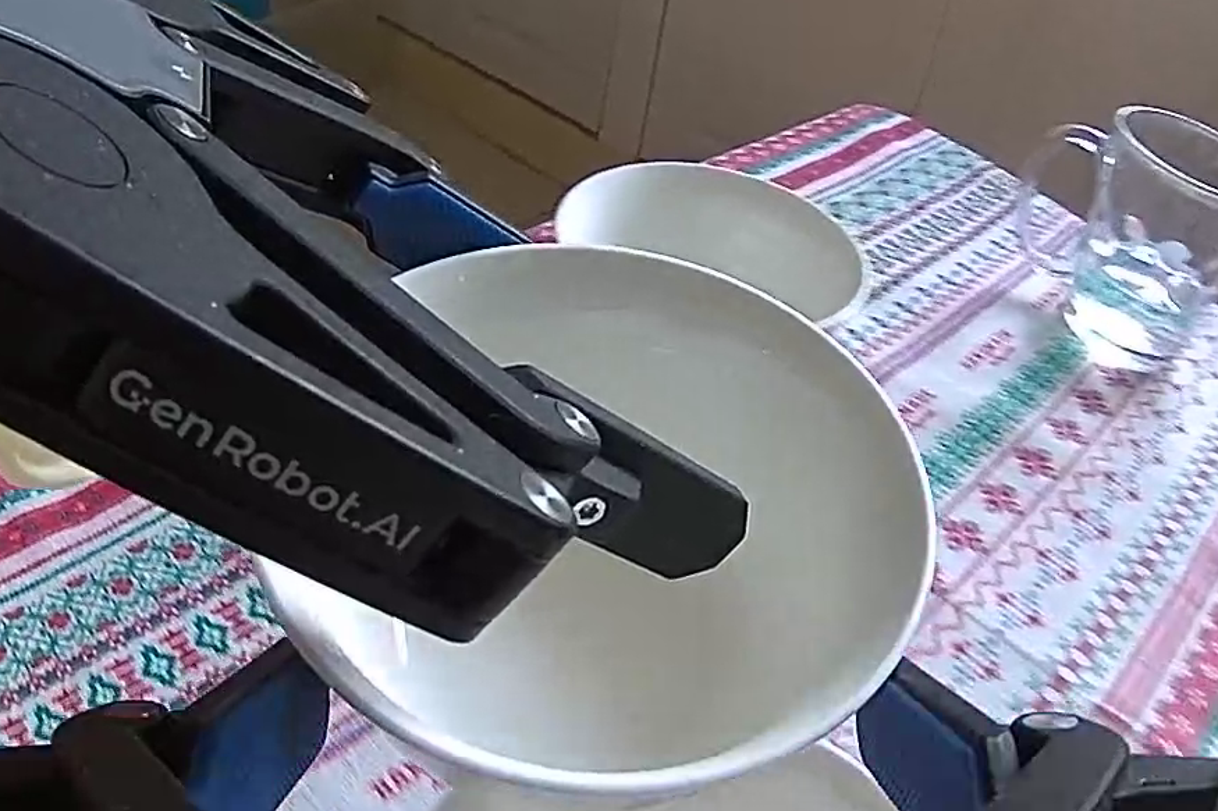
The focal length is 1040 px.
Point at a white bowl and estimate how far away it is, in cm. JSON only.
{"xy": [750, 228], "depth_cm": 38.8}
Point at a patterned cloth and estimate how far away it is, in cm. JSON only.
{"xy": [1175, 555], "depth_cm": 33.5}
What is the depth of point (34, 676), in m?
0.250
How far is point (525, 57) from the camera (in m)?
1.484
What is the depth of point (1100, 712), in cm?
28.1
